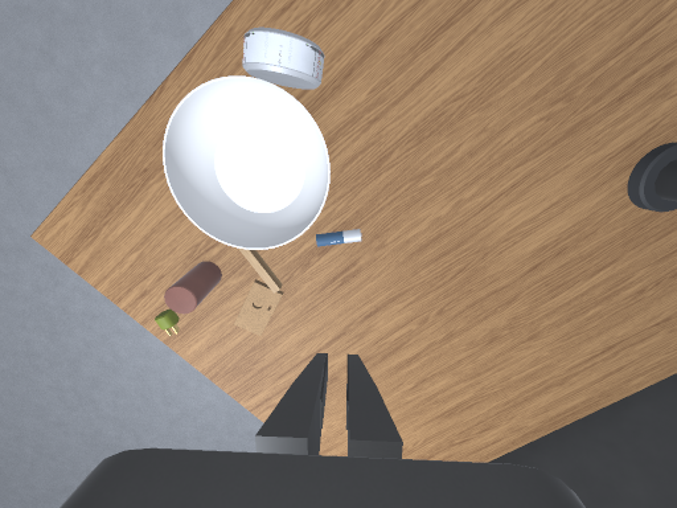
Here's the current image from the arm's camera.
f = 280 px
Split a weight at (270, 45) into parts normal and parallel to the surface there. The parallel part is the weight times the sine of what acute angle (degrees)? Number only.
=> 8
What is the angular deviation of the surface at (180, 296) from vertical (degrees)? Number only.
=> 90
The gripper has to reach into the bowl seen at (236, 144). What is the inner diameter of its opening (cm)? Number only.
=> 19
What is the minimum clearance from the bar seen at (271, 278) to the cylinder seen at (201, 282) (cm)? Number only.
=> 5
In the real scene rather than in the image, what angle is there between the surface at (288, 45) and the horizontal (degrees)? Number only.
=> 16
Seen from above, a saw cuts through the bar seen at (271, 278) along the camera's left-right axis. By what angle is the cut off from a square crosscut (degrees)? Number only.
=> 33
